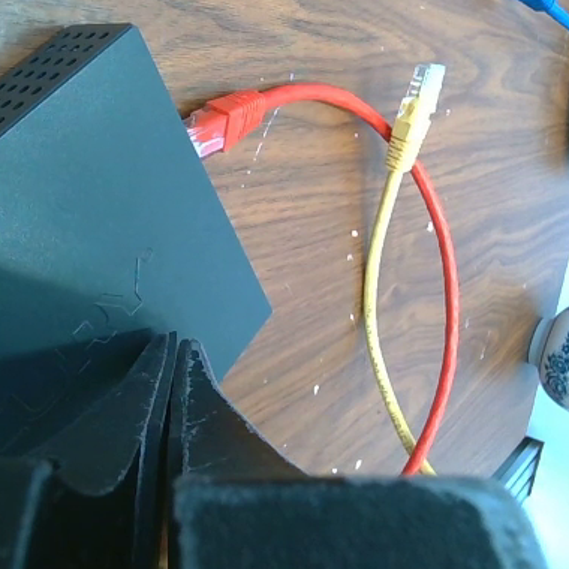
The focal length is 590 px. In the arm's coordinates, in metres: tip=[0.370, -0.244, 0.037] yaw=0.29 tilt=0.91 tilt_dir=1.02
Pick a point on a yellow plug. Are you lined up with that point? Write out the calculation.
Yellow plug: pixel (414, 120)
Where the gripper would land, going straight down: (107, 314)
Gap right in the image ≈ 0.137 m
Gap up in the image ≈ 0.051 m
Image right, in the arm's axes = (cos(yaw), sin(yaw)) = (cos(0.29), sin(0.29)) = (0.958, 0.286)
Image up, in the arm's axes = (-sin(yaw), cos(yaw)) = (-0.286, 0.958)
Move = gap right × image right + gap up × image up = 0.137 × (0.958, 0.286) + 0.051 × (-0.286, 0.958) = (0.117, 0.088) m
New position = tip + move = (0.370, -0.244) + (0.117, 0.088) = (0.487, -0.156) m
Distance to move = √(0.117² + 0.088²) = 0.146 m
Lined up (within 0.02 m)? 0.146 ≥ 0.02, so no
